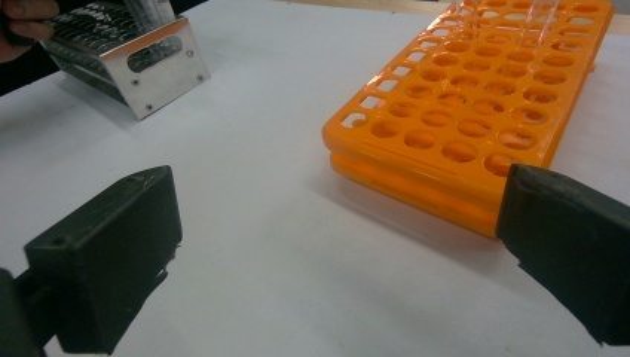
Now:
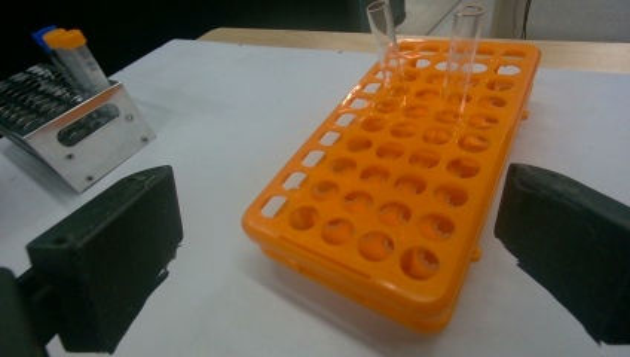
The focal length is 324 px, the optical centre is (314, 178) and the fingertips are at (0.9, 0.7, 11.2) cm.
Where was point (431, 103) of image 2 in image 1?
[503, 45]
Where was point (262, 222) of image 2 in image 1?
[343, 131]
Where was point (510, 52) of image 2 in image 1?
[582, 7]
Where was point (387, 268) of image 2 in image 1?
[471, 168]
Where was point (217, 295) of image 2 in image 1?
[285, 206]
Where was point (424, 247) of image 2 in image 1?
[506, 154]
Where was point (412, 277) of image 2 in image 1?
[497, 175]
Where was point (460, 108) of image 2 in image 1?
[533, 50]
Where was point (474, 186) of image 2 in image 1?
[553, 110]
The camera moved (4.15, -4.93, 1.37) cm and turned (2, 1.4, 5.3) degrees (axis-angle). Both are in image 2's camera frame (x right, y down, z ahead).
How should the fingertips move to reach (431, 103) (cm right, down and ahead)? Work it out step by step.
Same point in image 1: (503, 45)
Lens distortion: small
With the camera's turn undone = (503, 45) rotated by (-2, -1.4, -5.3) degrees = (478, 44)
Disparity in y = 44 − 103 = -59 px
Pixels from centre = 44 − 178 = -134 px
Depth = (focal length × move down − pixels from centre × move ahead) / disparity = (324 × (-4.93) − (-134) × 1.37) / (-59) = (-1597.32 − (-183.58)) / (-59) = -1413.74 / (-59) = 24.0 cm
Right of the camera = (x − centre x) × depth / focal length = (431 − 314) × 24.0 / 324 = 8.7 cm
Down from the camera = (y − centre y) × depth / focal length = (103 − 178) × 24.0 / 324 = -5.6 cm
Offset = (right, down, depth) − fingertips = (8.7, -5.6, 24.0) − (0.9, 0.7, 11.2) = (7.8, -6.3, 12.8) cm
Between the fingers? no
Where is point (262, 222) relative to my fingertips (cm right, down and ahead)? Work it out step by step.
Same point in image 1: (343, 131)
Lens distortion: small
With the camera's turn undone = (343, 131) rotated by (-2, -1.4, -5.3) degrees = (331, 140)
Disparity in y = 140 − 222 = -82 px
Pixels from centre = 140 − 178 = -38 px
Depth = (focal length × move down − pixels from centre × move ahead) / disparity = (324 × (-4.93) − (-38) × 1.37) / (-82) = (-1597.32 − (-52.06)) / (-82) = -1545.26 / (-82) = 18.8 cm
Right of the camera = (x − centre x) × depth / focal length = (262 − 314) × 18.8 / 324 = -3.0 cm
Down from the camera = (y − centre y) × depth / focal length = (222 − 178) × 18.8 / 324 = 2.6 cm
Offset = (right, down, depth) − fingertips = (-3.0, 2.6, 18.8) − (0.9, 0.7, 11.2) = (-3.9, 1.9, 7.6) cm
Between the fingers? no
